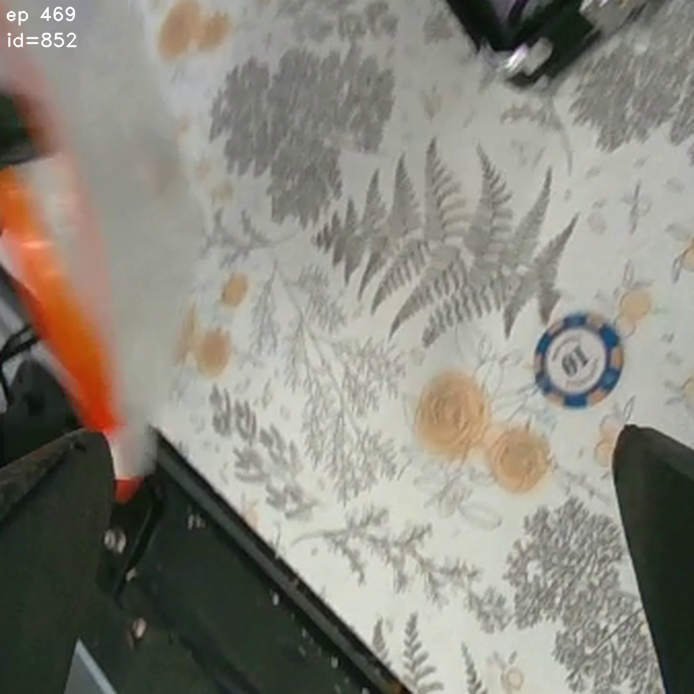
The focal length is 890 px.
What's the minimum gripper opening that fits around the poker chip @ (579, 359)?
0.038 m
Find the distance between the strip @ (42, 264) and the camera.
0.263 m
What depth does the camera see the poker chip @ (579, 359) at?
0.373 m
